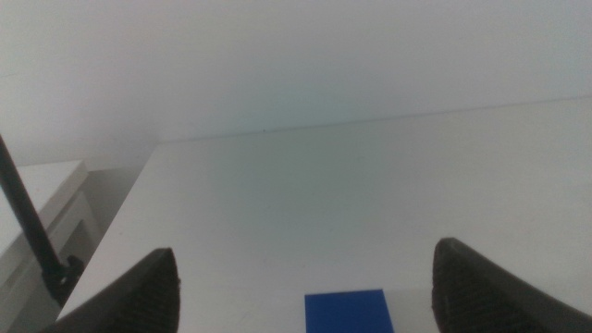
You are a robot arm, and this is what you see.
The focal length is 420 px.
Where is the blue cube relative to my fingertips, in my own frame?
Right by 29 millimetres, then down by 103 millimetres, then forward by 109 millimetres

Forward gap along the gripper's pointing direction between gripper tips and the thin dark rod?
299 millimetres

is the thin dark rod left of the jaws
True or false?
True

